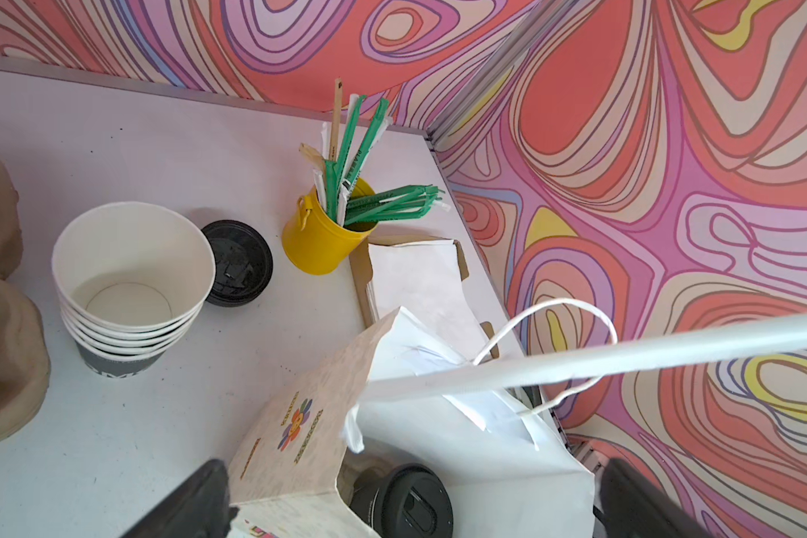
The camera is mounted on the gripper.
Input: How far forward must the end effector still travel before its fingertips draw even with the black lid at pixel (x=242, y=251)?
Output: 35.9 centimeters.
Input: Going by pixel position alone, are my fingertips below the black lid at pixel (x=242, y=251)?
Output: Yes.
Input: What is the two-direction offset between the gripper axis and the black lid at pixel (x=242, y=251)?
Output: Left 20.6 centimeters and down 10.6 centimeters.
